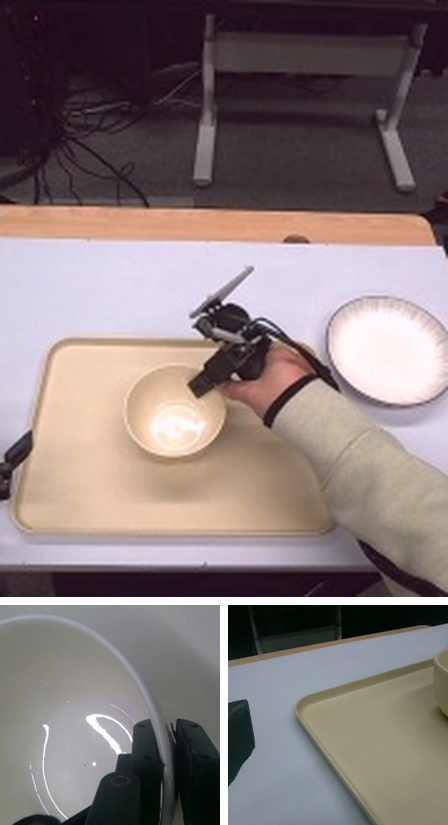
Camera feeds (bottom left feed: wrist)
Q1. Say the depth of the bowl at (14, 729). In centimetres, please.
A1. 16.0 centimetres

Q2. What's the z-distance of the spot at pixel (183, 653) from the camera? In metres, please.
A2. 0.136 metres

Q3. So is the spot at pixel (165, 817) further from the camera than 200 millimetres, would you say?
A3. no

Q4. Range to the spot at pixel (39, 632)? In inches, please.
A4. 4.2 inches

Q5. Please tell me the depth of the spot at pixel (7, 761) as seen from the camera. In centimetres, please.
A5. 16.4 centimetres

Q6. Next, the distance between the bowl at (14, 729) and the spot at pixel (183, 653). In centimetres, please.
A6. 10.9 centimetres

